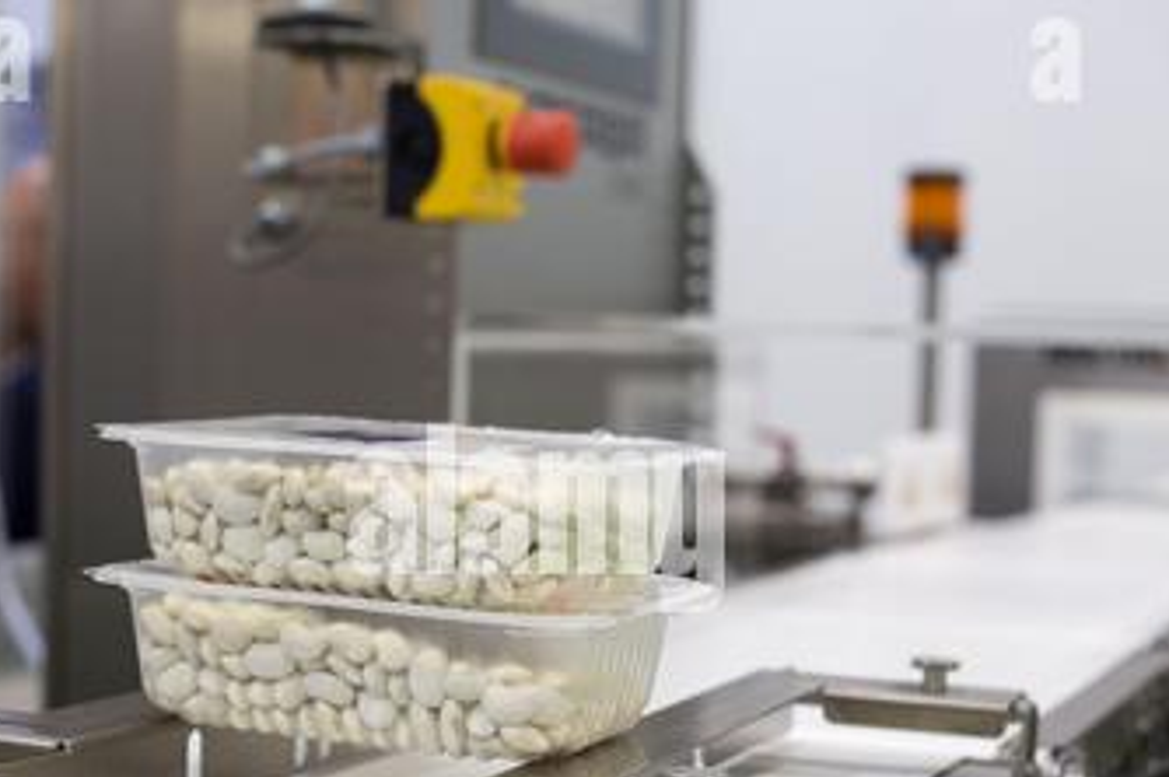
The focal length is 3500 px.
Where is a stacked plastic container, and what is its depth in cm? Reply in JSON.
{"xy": [418, 579], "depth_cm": 110.3}
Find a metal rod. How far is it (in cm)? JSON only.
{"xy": [929, 351], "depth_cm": 238.7}
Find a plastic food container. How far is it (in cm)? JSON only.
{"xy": [393, 670], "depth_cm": 111.7}
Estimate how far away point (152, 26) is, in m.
1.744
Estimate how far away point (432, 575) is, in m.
1.101
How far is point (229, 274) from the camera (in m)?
1.768
